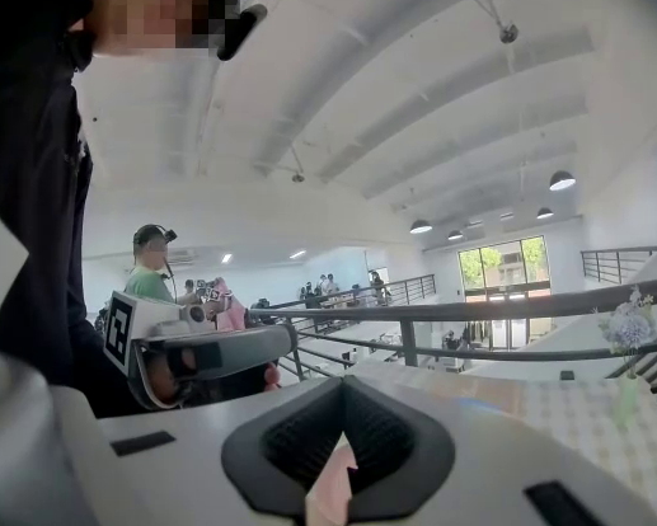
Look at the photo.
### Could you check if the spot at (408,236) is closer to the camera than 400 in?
yes

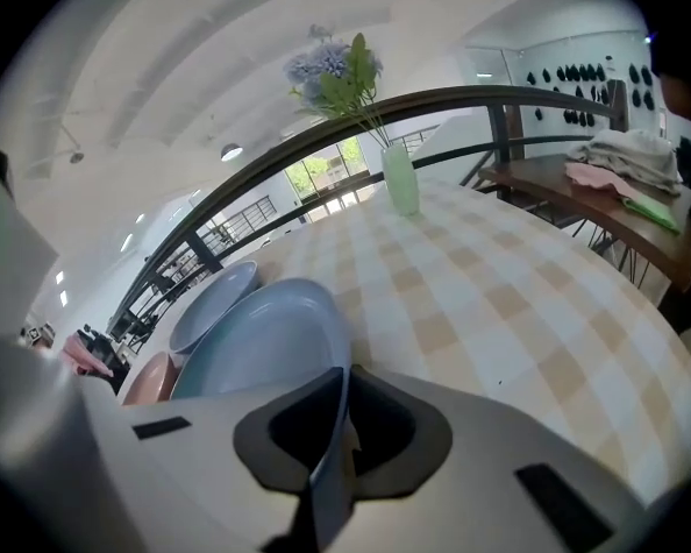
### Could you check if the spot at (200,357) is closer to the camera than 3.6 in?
no

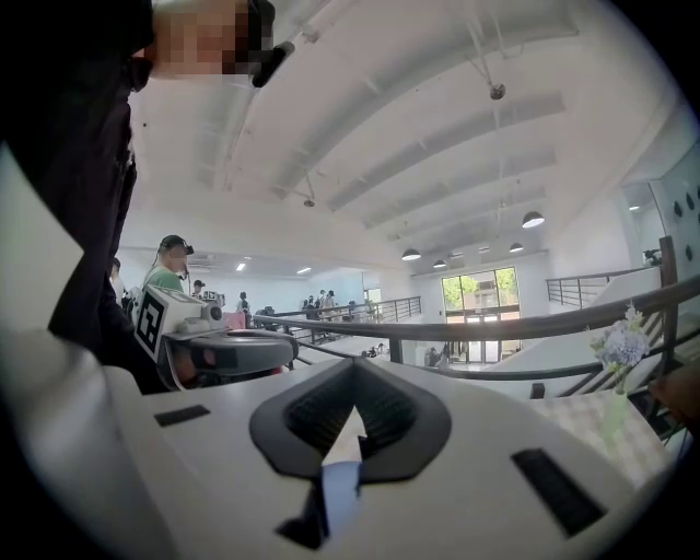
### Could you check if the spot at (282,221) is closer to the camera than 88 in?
no

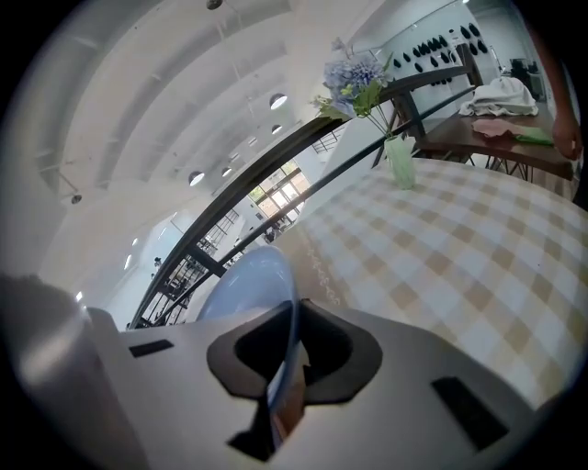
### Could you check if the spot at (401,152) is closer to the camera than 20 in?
yes

